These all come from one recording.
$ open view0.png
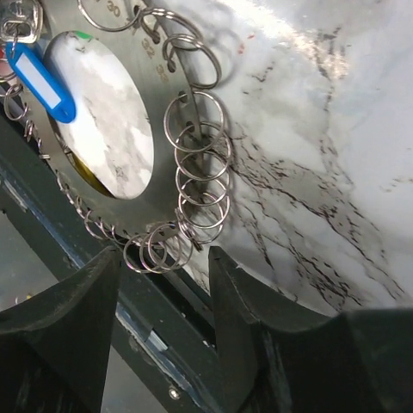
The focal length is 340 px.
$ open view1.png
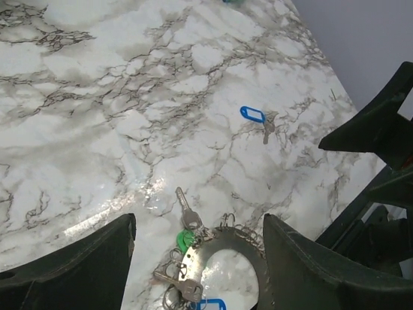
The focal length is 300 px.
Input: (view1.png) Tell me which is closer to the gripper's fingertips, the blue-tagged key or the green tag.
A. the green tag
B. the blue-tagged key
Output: A.
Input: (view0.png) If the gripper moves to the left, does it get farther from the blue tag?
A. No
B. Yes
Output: A.
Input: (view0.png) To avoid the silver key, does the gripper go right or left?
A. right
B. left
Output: A.
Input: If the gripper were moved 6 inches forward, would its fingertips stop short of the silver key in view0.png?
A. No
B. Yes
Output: A.
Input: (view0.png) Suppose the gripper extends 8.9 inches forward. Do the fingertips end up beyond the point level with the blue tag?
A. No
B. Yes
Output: B.
